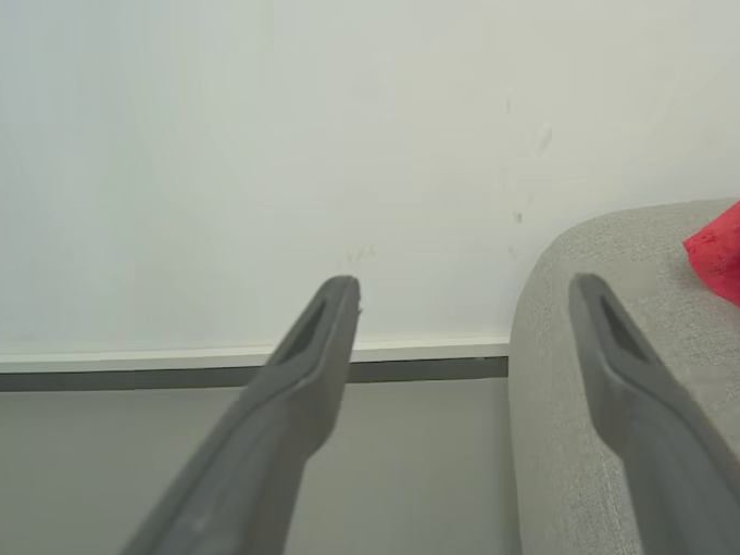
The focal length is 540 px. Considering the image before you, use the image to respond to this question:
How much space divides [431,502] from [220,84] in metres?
0.504

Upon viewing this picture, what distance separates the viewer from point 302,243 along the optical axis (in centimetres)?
65.5

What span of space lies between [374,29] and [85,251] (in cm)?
45.3

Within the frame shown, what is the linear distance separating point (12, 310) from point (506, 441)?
67.7 centimetres

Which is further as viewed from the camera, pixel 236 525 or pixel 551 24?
pixel 551 24

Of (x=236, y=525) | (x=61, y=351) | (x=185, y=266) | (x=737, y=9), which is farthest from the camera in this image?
(x=61, y=351)

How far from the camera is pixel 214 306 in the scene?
732 millimetres

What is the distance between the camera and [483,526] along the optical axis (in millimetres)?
561

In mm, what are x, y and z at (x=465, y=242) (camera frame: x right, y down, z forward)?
(111, -41, 611)

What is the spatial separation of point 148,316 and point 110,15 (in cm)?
36.9

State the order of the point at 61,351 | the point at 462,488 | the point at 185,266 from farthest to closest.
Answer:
the point at 61,351, the point at 185,266, the point at 462,488

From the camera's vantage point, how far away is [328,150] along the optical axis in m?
0.585

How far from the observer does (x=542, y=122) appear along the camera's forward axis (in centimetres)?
51.9

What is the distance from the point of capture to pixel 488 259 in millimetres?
618

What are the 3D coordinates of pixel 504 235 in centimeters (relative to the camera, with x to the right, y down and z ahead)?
(15.5, -5.0, 59.6)

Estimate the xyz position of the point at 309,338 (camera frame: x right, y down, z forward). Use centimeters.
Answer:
(-1.1, 1.1, 10.0)

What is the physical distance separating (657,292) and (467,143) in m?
0.292

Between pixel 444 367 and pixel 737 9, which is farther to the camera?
pixel 444 367

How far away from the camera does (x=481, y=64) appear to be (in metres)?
0.504

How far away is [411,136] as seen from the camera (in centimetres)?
55.7

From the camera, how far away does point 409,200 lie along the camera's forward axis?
59.8 cm

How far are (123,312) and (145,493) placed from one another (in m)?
0.234

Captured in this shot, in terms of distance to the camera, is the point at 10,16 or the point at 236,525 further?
the point at 10,16
